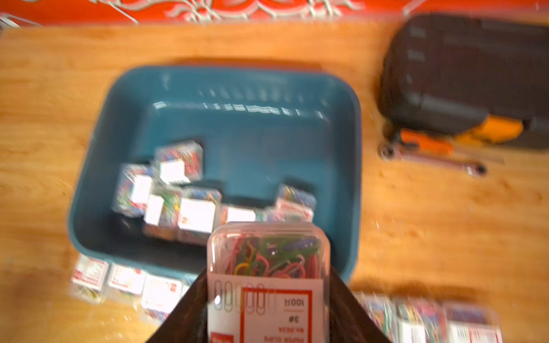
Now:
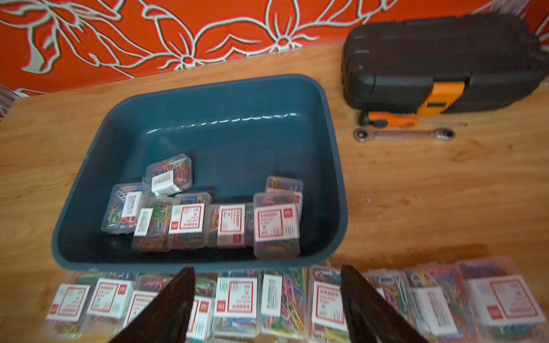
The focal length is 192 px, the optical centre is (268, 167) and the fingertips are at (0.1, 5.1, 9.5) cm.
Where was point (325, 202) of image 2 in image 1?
[334, 223]
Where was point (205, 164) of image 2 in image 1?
[215, 153]
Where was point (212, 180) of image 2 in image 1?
[222, 173]
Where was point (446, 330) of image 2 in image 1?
out of view
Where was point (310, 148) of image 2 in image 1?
[330, 160]
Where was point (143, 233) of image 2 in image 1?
[154, 222]
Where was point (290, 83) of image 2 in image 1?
[320, 83]
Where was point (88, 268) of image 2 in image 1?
[103, 258]
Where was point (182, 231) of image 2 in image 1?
[192, 229]
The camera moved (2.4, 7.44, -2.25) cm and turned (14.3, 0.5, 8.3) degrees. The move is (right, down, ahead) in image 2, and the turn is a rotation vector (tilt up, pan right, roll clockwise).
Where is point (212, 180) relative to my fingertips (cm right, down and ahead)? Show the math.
In image 1: (222, 173)
Lens distortion: small
Corrected for the turn = (222, 173) rotated by (-14.3, -0.5, -8.3) degrees = (223, 229)
Parallax in y = 229 - 180 = 49 px
Pixels from centre = 229 - 167 = 62 px
Depth = (focal length * move down - pixels from centre * move ahead) / parallax = (192 * 7.44 - 62 * (-2.25)) / 49 = (1428.48 - (-139.5)) / 49 = 1567.98 / 49 = 32.0 cm
Right of the camera ≈ -9.4 cm
Down from the camera ≈ 2.0 cm
Offset = (right, down, depth) - fingertips = (-9.4, 2.0, 32.0) - (0.1, 5.1, 9.5) = (-9.5, -3.1, 22.5) cm
Between the fingers? no
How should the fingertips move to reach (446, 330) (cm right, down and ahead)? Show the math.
In image 1: out of view, so can't triangulate
Estimated depth ≈ 18.2 cm
Right of the camera ≈ 16.9 cm
Down from the camera ≈ 14.4 cm
Offset = (right, down, depth) - fingertips = (16.9, 14.4, 18.2) - (0.1, 5.1, 9.5) = (16.8, 9.3, 8.7) cm
Between the fingers? no
